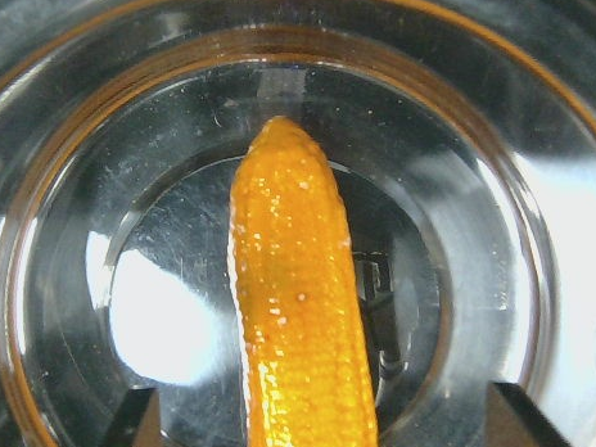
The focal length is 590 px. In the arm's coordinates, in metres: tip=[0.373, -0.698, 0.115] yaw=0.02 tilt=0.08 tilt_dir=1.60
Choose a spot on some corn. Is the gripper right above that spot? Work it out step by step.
Corn: at (307, 388)
Where the gripper would land: (315, 382)
Gap right in the image ≈ -0.003 m
Gap up in the image ≈ -0.002 m
Image right, in the arm's axes = (cos(yaw), sin(yaw)) = (cos(0.02), sin(0.02)) = (1.000, 0.020)
Image up, in the arm's axes = (-sin(yaw), cos(yaw)) = (-0.020, 1.000)
Move = gap right · image right + gap up · image up = -0.003 · (1.000, 0.020) + (-0.002) · (-0.020, 1.000) = (-0.003, -0.002) m
Goal = tip + move = (0.373, -0.698) + (-0.003, -0.002) = (0.370, -0.700) m
Length of the move = √((-0.003)² + (-0.002)²) = 0.004 m
Lined up (within 0.02 m)? 0.004 < 0.02, so yes
